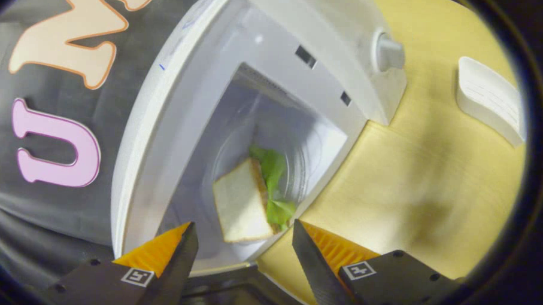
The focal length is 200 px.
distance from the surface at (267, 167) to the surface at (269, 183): 2.8 cm
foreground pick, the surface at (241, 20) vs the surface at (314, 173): the surface at (241, 20)
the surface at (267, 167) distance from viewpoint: 28.0 cm
